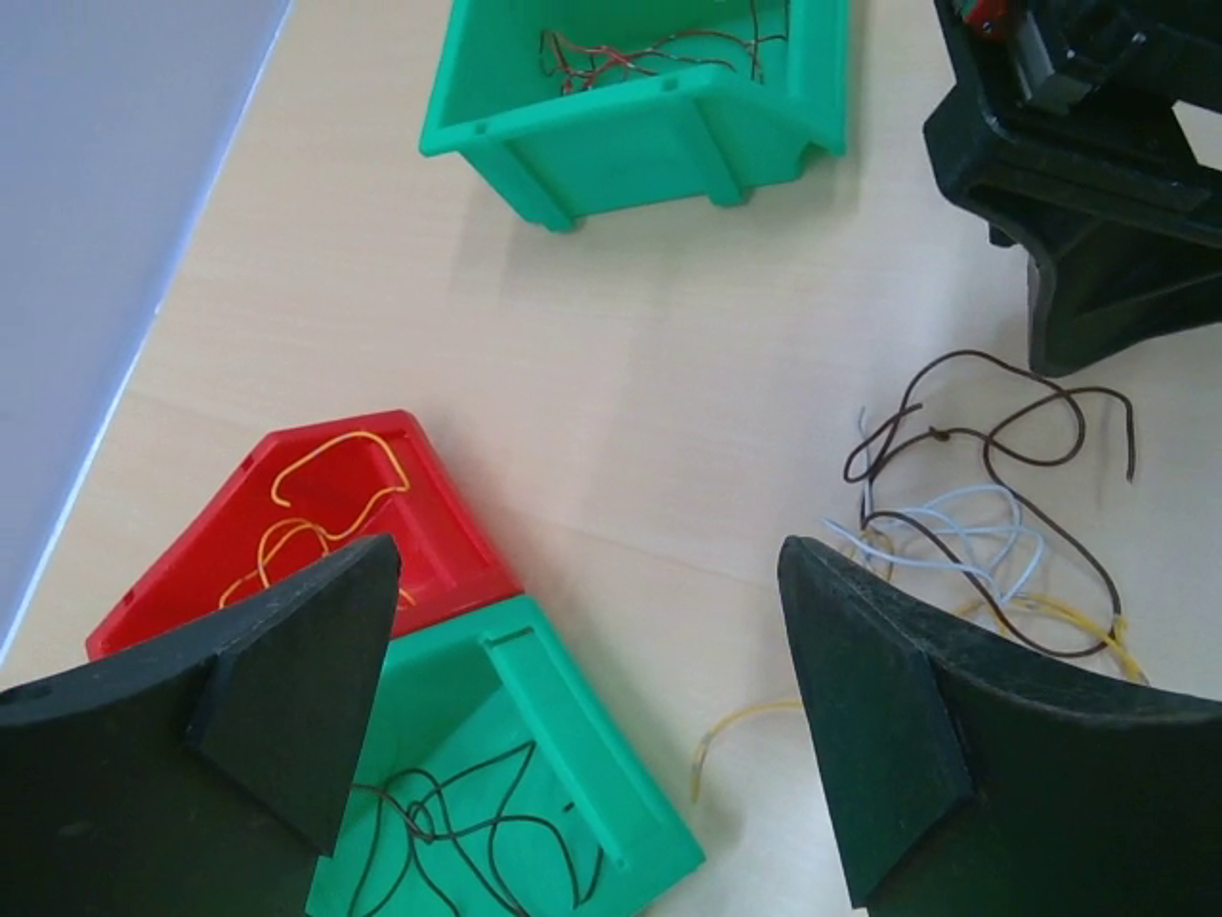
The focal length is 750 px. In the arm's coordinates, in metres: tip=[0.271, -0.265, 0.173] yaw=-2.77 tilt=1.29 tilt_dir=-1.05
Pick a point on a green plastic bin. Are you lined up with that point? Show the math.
Green plastic bin: at (718, 132)
Where the gripper would land if lowered straight down: (794, 643)
Error right in the picture ≈ 0.002 m
Error up in the picture ≈ 0.198 m
Picture right, in the arm's axes = (cos(yaw), sin(yaw)) = (cos(-2.77), sin(-2.77)) = (-0.932, -0.363)
Picture up, in the arm's axes = (-sin(yaw), cos(yaw)) = (0.363, -0.932)
Move = error right * picture right + error up * picture up = 0.002 * (-0.932, -0.363) + 0.198 * (0.363, -0.932) = (0.070, -0.185) m
Target = tip + move = (0.271, -0.265) + (0.070, -0.185) = (0.341, -0.450) m
Length of the move = sqrt(0.070^2 + (-0.185)^2) = 0.198 m
Lined up (within 0.02 m)? 0.198 >= 0.02, so no
